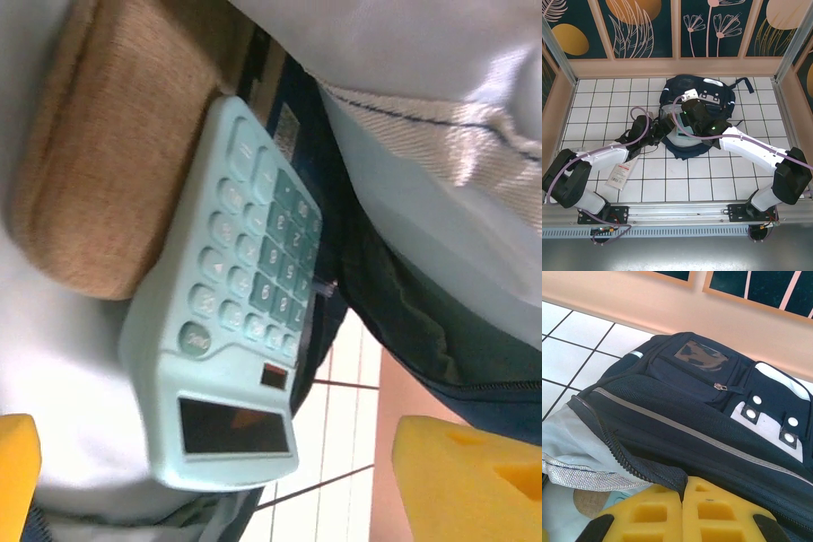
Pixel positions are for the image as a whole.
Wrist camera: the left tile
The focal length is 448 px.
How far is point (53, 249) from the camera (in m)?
0.141
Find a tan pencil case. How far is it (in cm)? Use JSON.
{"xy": [105, 158], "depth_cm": 14.3}
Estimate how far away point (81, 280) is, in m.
0.149
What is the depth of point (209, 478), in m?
0.150
